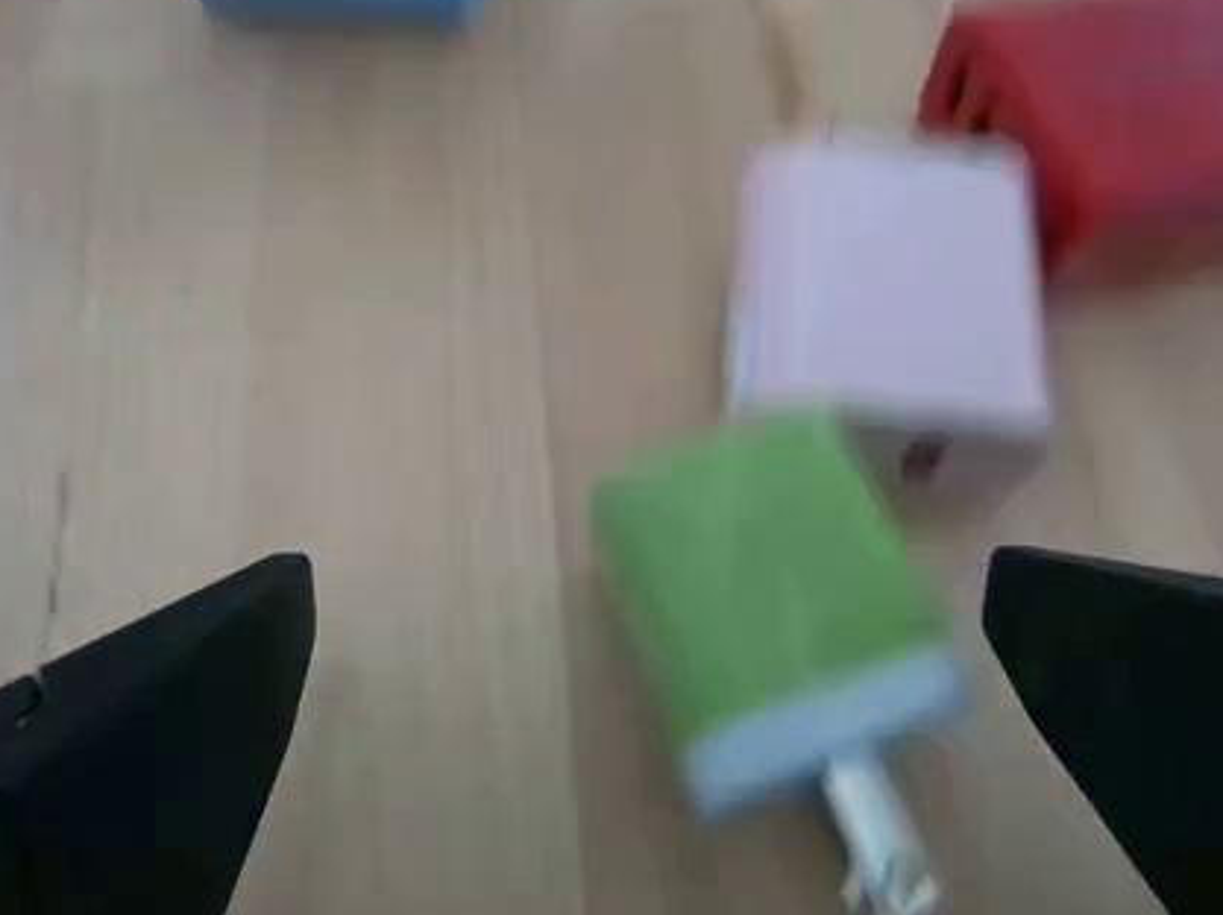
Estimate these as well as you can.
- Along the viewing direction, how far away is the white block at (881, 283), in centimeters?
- around 12 centimeters
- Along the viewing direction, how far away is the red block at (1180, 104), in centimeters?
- around 14 centimeters
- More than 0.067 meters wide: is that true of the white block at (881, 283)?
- no
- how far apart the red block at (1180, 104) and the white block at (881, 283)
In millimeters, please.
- around 56 millimeters
